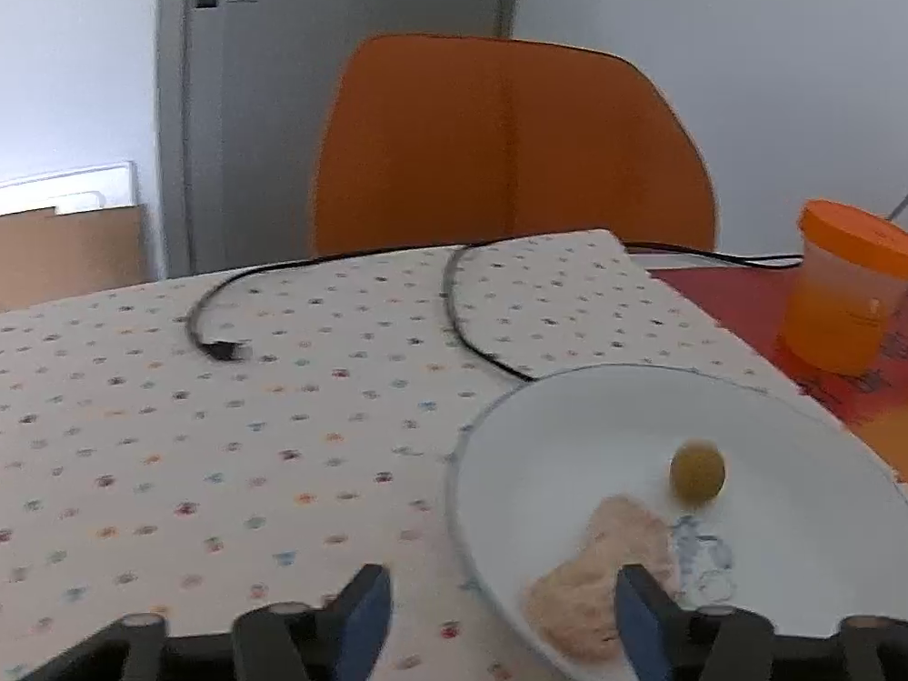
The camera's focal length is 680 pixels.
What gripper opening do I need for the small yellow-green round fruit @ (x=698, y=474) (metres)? Around 0.025 m.
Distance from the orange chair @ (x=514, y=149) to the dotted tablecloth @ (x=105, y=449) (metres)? Around 0.571 m.
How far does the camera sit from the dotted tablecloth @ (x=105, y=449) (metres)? Around 0.285 m.
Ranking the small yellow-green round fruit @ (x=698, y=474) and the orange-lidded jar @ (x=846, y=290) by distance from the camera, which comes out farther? The orange-lidded jar.
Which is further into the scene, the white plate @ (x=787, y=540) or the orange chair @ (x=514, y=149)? The orange chair.
